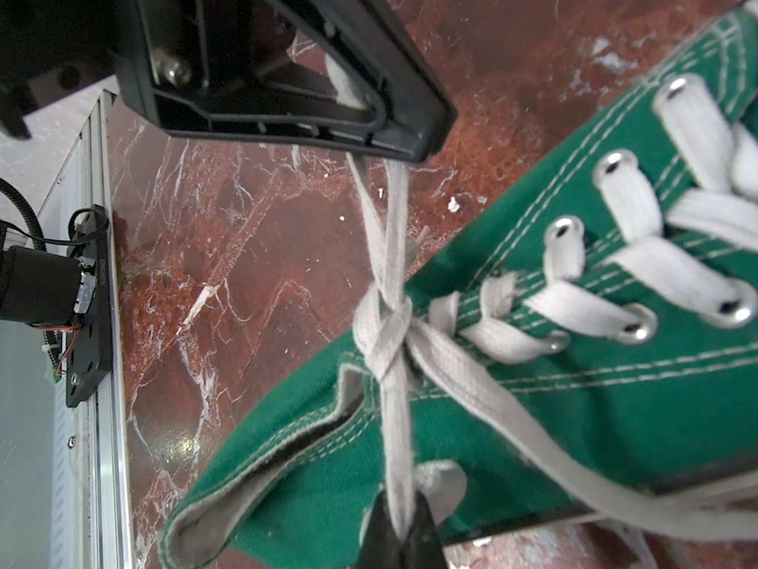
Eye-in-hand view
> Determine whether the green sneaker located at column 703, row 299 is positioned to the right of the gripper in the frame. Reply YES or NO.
YES
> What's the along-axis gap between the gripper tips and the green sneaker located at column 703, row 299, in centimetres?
0.6
